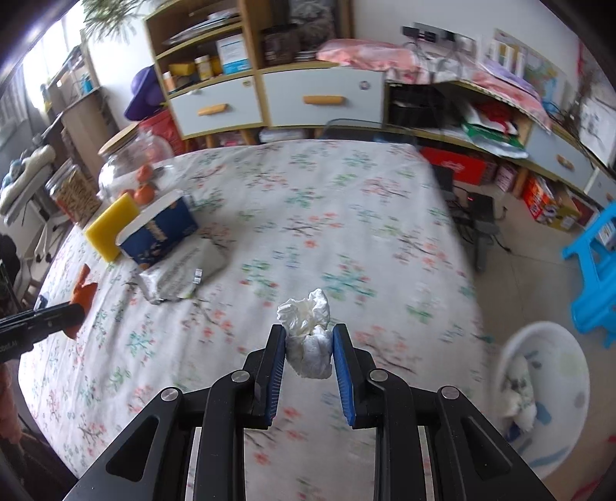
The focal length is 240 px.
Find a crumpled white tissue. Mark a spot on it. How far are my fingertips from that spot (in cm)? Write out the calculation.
Where the fingertips would meet: at (311, 337), depth ≈ 12.9 cm
Crumpled white tissue: at (308, 324), depth ≈ 11.9 cm
Forward = object depth - fingertip depth = 11.9 - 12.9 = -1.0 cm
Right of the fingertips ≈ -0.1 cm
Down from the fingertips ≈ -1.0 cm
Distance = √(forward² + right² + down²) = √((-1.0)² + (-0.1)² + (-1.0)²) = 1.4 cm
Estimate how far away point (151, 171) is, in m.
0.33
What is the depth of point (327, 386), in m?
0.16
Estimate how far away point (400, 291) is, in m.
0.20
